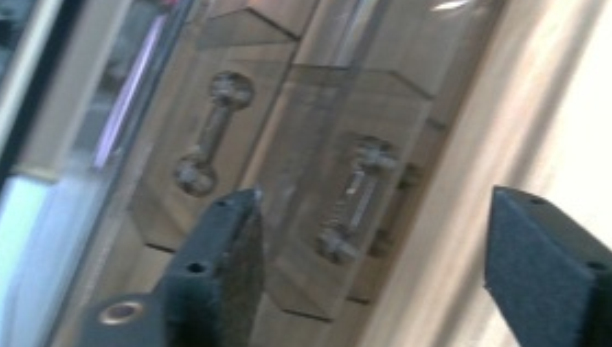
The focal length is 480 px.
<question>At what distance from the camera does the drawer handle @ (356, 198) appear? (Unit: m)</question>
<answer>The drawer handle @ (356, 198) sits about 0.168 metres away.</answer>
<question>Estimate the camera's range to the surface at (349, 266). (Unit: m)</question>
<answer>Depth: 0.173 metres.</answer>
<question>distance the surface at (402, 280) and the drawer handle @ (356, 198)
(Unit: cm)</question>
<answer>roughly 3.7 centimetres</answer>
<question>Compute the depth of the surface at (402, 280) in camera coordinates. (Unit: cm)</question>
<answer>About 17.6 centimetres from the camera.</answer>
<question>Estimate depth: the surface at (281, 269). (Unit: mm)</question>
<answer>It's about 159 millimetres away.</answer>
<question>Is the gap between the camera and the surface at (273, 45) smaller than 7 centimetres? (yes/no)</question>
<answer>No</answer>
